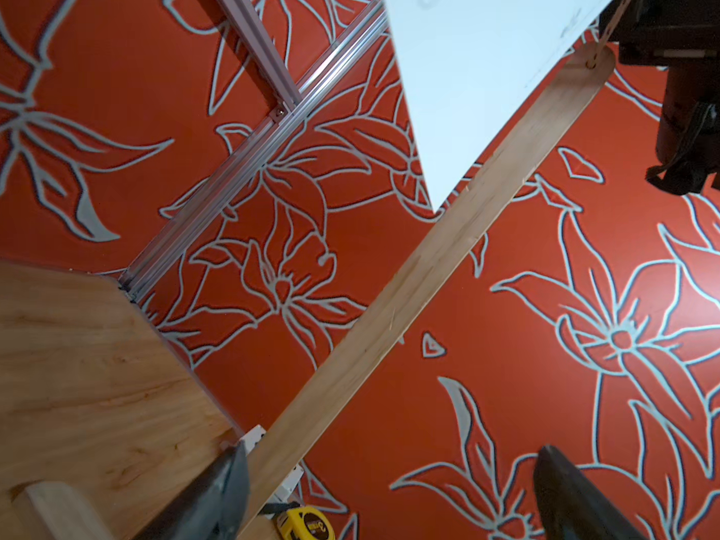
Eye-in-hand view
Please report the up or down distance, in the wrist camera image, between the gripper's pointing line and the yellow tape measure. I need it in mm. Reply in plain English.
Target offset 310 millimeters down.
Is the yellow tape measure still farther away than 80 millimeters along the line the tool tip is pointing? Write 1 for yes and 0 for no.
1
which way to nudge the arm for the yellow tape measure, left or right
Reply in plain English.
Easy: left.
